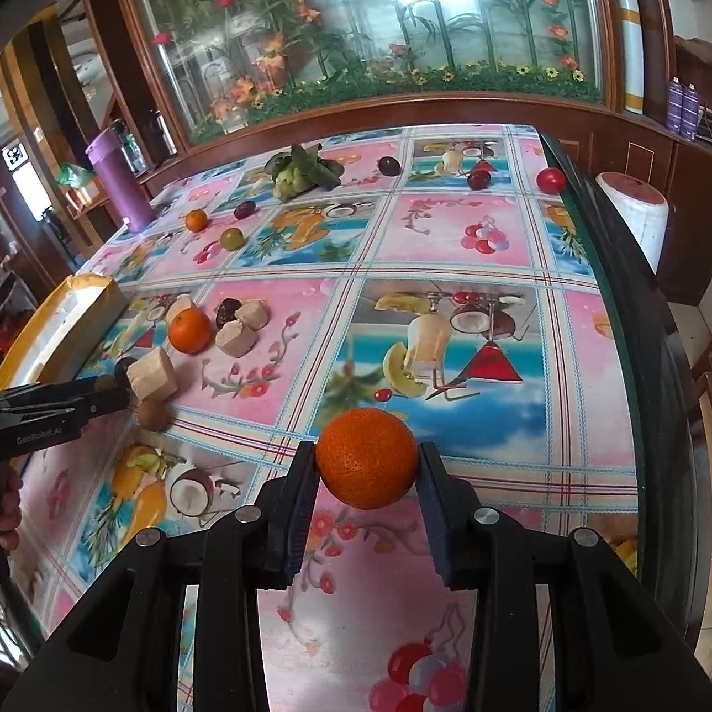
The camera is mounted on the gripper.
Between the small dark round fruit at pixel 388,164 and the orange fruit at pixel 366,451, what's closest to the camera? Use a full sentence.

Comparing how far the small dark round fruit at pixel 388,164 and the orange fruit at pixel 366,451 are from the camera, the nearer is the orange fruit.

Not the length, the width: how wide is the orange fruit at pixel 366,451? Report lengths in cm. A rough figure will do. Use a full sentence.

From the image, the width of the orange fruit at pixel 366,451 is estimated at 3 cm.

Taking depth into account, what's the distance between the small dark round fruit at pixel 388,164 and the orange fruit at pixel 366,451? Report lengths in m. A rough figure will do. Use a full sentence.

The small dark round fruit at pixel 388,164 and the orange fruit at pixel 366,451 are 0.37 m apart.

